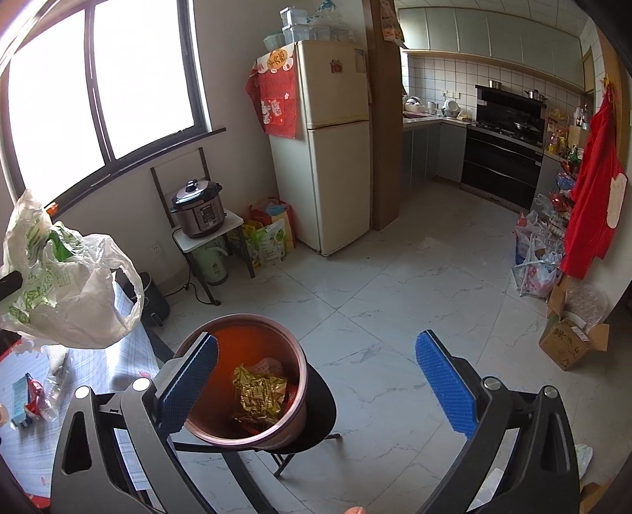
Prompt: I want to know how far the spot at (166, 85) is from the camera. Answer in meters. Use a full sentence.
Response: From where the picture was taken, the spot at (166, 85) is about 1.092 m away.

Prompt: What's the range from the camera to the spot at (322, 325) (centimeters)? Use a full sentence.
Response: Relative to the camera, the spot at (322, 325) sits at a depth of 126.2 cm.

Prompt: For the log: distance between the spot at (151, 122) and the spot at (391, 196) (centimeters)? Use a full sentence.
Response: The distance separating the spot at (151, 122) and the spot at (391, 196) is roughly 184.0 cm.

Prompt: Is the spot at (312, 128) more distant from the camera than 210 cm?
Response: no

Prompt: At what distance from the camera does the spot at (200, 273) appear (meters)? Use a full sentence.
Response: The spot at (200, 273) sits 1.380 m from the camera.

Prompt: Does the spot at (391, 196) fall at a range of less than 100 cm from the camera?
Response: no

